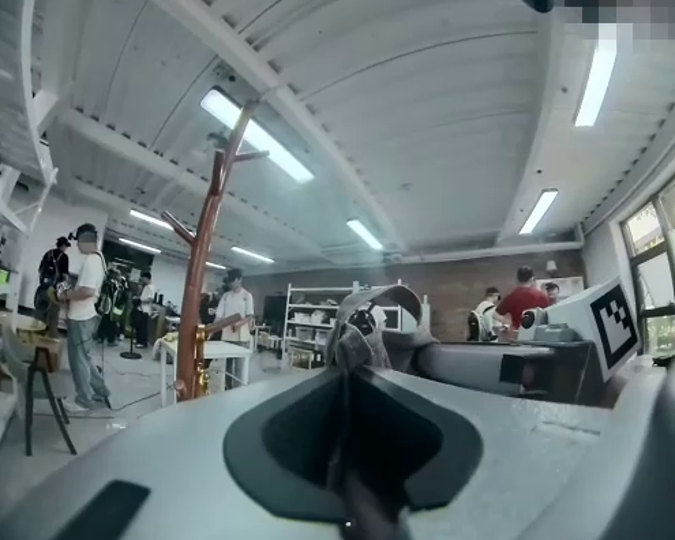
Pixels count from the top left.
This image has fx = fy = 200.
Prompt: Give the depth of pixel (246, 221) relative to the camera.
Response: ~3.83 metres

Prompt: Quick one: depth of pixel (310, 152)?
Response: ~2.10 metres

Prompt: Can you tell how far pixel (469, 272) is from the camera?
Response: ~3.79 metres

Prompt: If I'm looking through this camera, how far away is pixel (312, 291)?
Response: ~5.15 metres

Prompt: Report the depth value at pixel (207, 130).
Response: ~1.74 metres

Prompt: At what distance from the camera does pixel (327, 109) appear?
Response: ~1.56 metres

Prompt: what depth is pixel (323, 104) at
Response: ~1.50 metres

